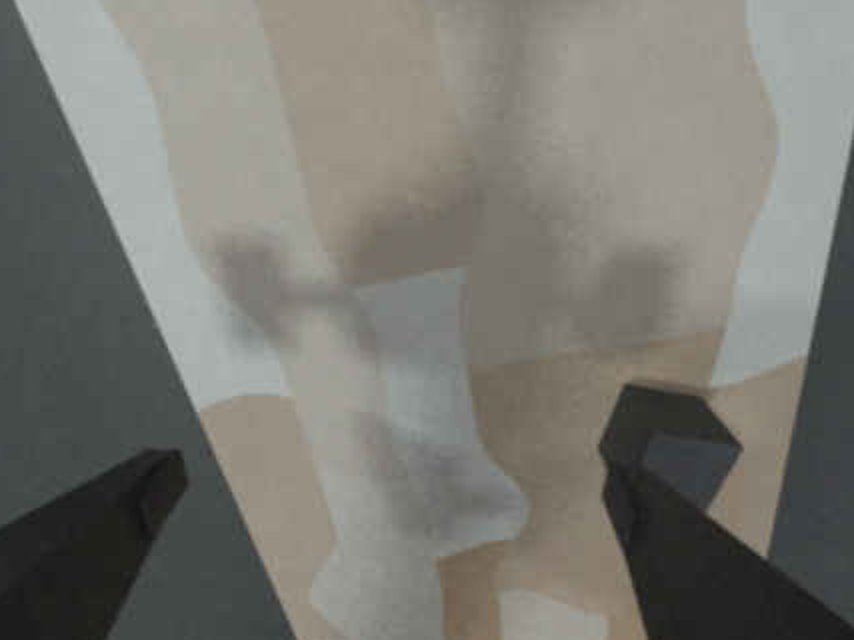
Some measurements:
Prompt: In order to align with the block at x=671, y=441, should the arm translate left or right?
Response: Right, no doubt.

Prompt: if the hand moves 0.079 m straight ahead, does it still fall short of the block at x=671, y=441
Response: no

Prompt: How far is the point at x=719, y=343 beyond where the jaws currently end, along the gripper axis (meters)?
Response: That'd be 0.069 m.

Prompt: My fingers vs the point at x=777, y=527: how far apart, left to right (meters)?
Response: About 0.155 m to the right.

